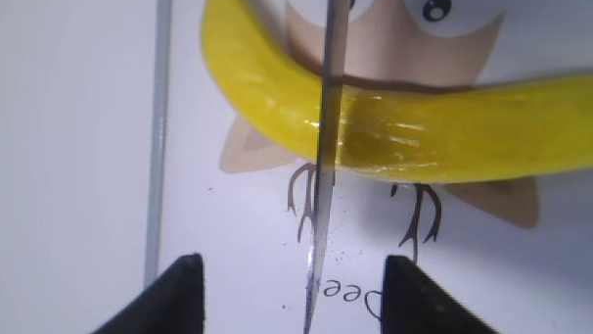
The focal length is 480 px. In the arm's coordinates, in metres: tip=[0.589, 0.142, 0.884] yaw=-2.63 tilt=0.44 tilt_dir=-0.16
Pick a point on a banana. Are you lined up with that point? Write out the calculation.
Banana: pixel (526, 129)
Going straight down, the gripper lands at: (369, 216)
Gap right in the image ≈ 0.058 m
Gap up in the image ≈ 0.041 m
Image right, in the arm's axes = (cos(yaw), sin(yaw)) = (cos(-2.63), sin(-2.63)) = (-0.872, -0.490)
Image up, in the arm's axes = (-sin(yaw), cos(yaw)) = (0.490, -0.872)
Move = gap right * image right + gap up * image up = 0.058 * (-0.872, -0.490) + 0.041 * (0.490, -0.872) = (-0.030, -0.064) m
Target = tip + move = (0.589, 0.142) + (-0.030, -0.064) = (0.559, 0.078) m
Distance to move = sqrt((-0.030)^2 + (-0.064)^2) = 0.071 m
Lined up (within 0.02 m)? 0.071 >= 0.02, so no
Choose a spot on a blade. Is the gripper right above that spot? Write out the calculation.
Blade: pixel (337, 22)
Going straight down, the gripper lands at: (369, 216)
Gap right in the image ≈ -0.015 m
Gap up in the image ≈ 0.086 m
Image right, in the arm's axes = (cos(yaw), sin(yaw)) = (cos(-2.63), sin(-2.63)) = (-0.872, -0.490)
Image up, in the arm's axes = (-sin(yaw), cos(yaw)) = (0.490, -0.872)
Move = gap right * image right + gap up * image up = -0.015 * (-0.872, -0.490) + 0.086 * (0.490, -0.872) = (0.055, -0.068) m
Target = tip + move = (0.589, 0.142) + (0.055, -0.068) = (0.644, 0.074) m
Distance to move = sqrt(0.055^2 + (-0.068)^2) = 0.087 m
Lined up (within 0.02 m)? 0.087 >= 0.02, so no
